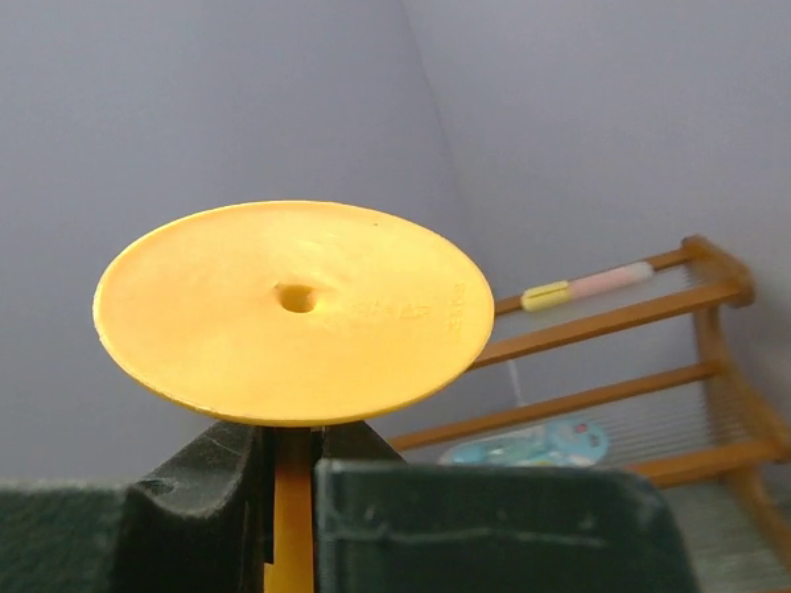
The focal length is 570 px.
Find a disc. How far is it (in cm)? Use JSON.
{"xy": [295, 311], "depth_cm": 11.6}
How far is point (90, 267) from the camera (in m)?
0.57
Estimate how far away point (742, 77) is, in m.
0.46
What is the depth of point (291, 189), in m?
0.67
